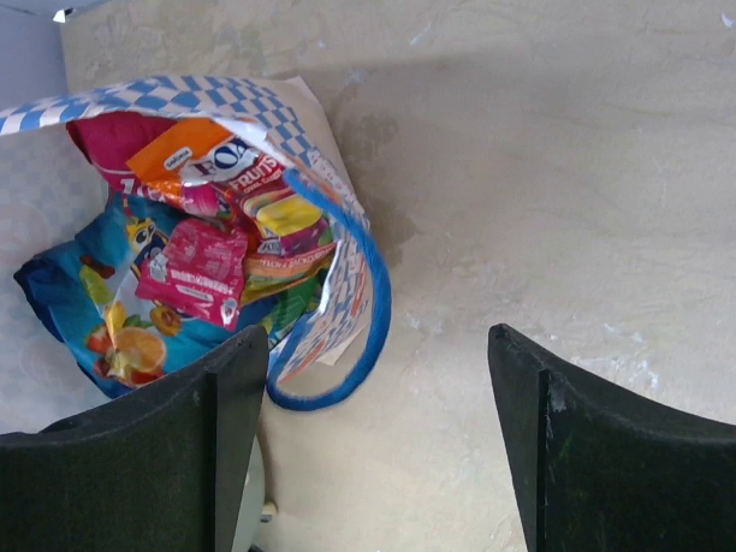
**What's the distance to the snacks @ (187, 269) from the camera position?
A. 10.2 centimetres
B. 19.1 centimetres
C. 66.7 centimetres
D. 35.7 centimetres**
D. 35.7 centimetres

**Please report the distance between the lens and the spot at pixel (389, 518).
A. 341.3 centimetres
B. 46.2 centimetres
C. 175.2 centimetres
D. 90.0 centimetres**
B. 46.2 centimetres

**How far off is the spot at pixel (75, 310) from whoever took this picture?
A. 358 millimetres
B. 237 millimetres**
A. 358 millimetres

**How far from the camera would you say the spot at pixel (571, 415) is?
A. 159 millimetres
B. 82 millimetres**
B. 82 millimetres

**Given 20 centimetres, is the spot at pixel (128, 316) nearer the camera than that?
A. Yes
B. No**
B. No

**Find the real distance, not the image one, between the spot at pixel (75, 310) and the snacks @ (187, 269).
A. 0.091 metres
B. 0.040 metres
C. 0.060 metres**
A. 0.091 metres

